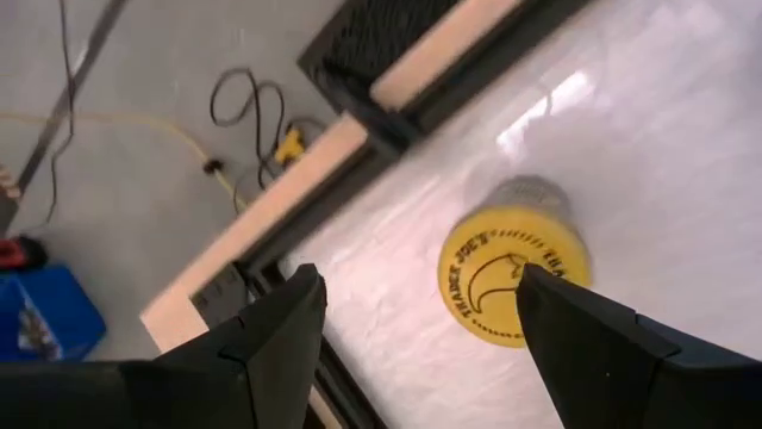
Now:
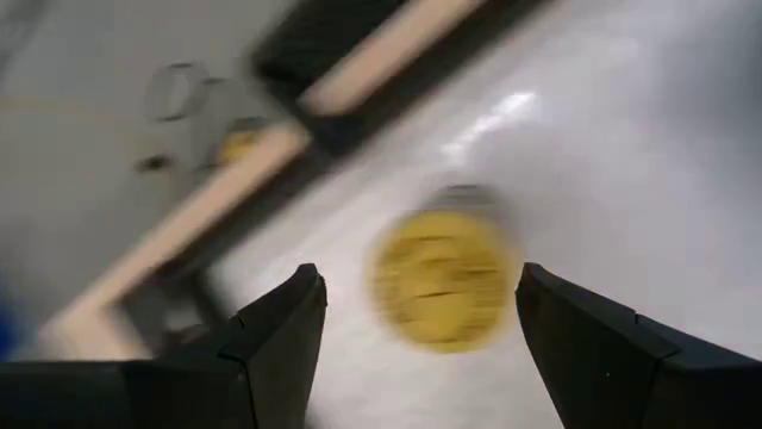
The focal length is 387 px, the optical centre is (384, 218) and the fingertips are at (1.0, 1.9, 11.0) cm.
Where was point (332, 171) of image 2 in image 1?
[398, 163]
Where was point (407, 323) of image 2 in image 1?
[472, 317]
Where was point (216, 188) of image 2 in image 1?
[285, 182]
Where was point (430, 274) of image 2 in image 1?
[498, 267]
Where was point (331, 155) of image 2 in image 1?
[395, 147]
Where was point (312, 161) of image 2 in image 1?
[376, 154]
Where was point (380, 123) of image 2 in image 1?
[437, 116]
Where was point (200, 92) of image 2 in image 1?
[256, 97]
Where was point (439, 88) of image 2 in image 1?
[495, 80]
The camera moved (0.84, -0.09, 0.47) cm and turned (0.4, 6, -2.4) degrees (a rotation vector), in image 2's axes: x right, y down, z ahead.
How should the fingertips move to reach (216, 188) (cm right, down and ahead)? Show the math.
In image 1: (285, 182)
Lens distortion: small, but there's too little parallax to triangulate reliably
Depth ≈ 24.1 cm
Right of the camera ≈ -10.6 cm
Down from the camera ≈ -1.8 cm
Offset = (right, down, depth) − fingertips = (-10.6, -1.8, 24.1) − (1.0, 1.9, 11.0) = (-11.6, -3.7, 13.1) cm
Would closing now pinch that exact spot? no
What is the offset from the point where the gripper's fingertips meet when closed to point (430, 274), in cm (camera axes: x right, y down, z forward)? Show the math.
In image 1: (498, 267)
Lens distortion: small
Without the rotation = (498, 267) rotated by (-0.4, -6, 2.4) degrees = (453, 272)
Shift in x = 453 − 430 = 23 px
Pixels from centre = 453 − 384 = 69 px
Depth = (focal length × move right − pixels from centre × move ahead) ÷ shift = (387 × 0.84 − 69 × 0.47) ÷ 23 = (325.08 − 32.43) ÷ 23 = 292.65 ÷ 23 = 12.7 cm
Right of the camera = (x − centre x) × depth ÷ focal length = (430 − 384) × 12.7 ÷ 387 = 1.5 cm
Down from the camera = (y − centre y) × depth ÷ focal length = (274 − 218) × 12.7 ÷ 387 = 1.8 cm
Offset = (right, down, depth) − fingertips = (1.5, 1.8, 12.7) − (1.0, 1.9, 11.0) = (0.5, -0.1, 1.7) cm
Would closing now pinch that exact spot? no
